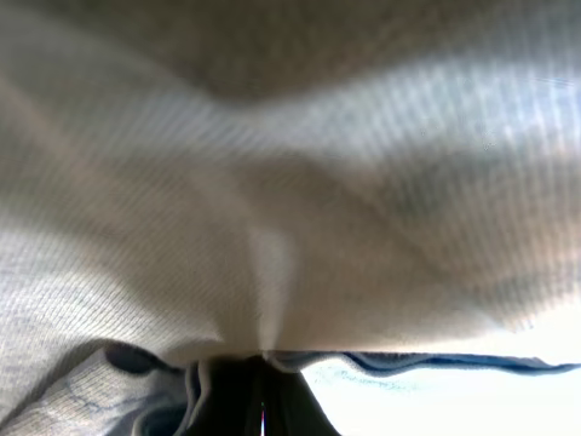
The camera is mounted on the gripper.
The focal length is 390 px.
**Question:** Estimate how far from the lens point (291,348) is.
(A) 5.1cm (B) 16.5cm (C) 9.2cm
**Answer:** C

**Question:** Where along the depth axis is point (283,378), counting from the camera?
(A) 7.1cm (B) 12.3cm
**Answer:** A

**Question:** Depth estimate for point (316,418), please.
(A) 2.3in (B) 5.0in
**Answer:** A

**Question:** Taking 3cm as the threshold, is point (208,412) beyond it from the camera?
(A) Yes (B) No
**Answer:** A

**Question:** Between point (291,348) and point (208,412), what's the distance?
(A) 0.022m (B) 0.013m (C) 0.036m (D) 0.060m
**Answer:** C

